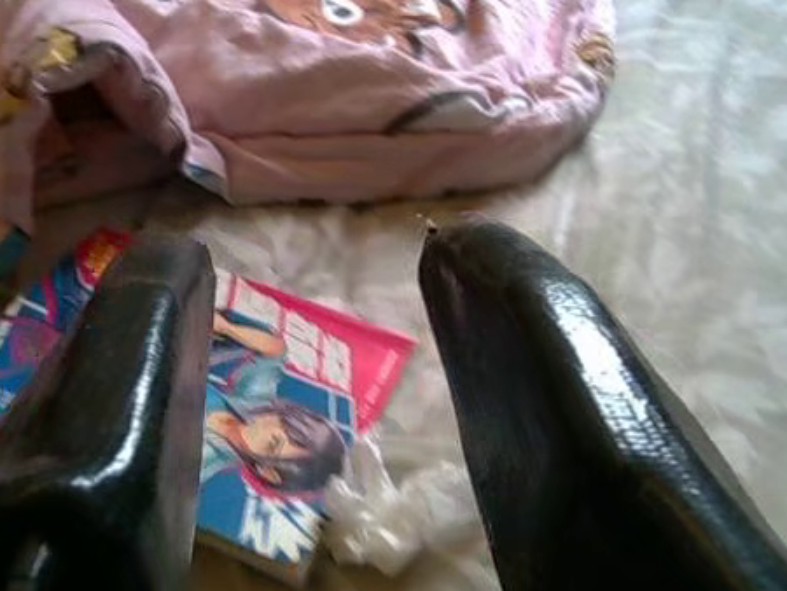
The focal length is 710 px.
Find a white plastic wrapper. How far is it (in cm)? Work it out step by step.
Pixel: (382, 523)
Endpoints: (328, 490), (464, 536)
Apparent size = sqrt((464 - 328)^2 + (536 - 490)^2) = 144 px
Actual size ≈ 6.4 cm
Distance from the camera = focal length * actual size / apparent size = 710 * 6.4 / 144 = 31.6 cm
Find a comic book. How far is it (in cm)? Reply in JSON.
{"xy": [305, 375], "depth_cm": 36.6}
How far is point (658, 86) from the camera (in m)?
0.614
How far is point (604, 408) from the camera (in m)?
0.060
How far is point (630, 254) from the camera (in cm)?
45.7
